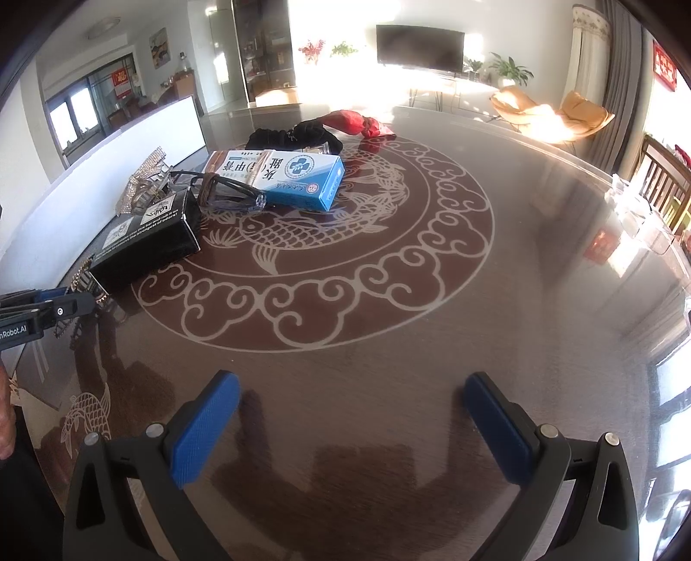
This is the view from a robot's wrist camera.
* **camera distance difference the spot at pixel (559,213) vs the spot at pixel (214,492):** 11.0 centimetres.
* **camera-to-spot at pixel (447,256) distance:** 16.1 centimetres.
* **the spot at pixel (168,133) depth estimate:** 28.7 centimetres.
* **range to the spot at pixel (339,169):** 19.0 centimetres.
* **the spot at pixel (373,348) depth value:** 12.7 centimetres.
